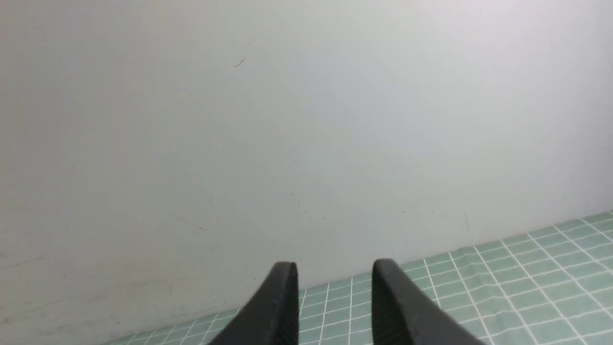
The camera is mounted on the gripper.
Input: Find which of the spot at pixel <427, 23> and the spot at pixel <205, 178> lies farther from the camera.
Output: the spot at pixel <205, 178>
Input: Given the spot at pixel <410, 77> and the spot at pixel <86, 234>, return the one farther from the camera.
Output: the spot at pixel <86, 234>
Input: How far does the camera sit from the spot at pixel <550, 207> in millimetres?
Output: 793 millimetres
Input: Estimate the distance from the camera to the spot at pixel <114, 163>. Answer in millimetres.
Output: 831 millimetres
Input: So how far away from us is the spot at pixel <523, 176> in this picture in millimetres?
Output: 781 millimetres
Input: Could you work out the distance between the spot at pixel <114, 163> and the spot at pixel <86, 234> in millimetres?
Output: 168 millimetres
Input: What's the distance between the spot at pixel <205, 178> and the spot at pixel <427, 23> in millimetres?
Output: 483 millimetres
